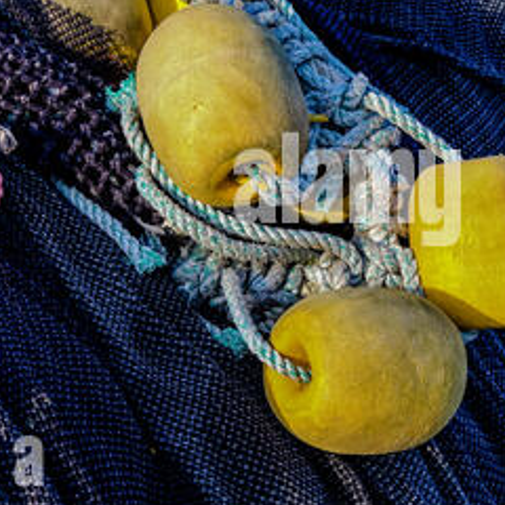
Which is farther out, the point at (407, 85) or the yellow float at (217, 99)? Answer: The point at (407, 85)
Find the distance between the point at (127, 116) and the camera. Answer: Roughly 114.2 cm
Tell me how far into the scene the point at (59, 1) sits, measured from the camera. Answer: Roughly 120.5 cm
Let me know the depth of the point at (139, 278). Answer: Roughly 113.5 cm
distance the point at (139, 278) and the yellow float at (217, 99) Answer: Roughly 15.8 cm
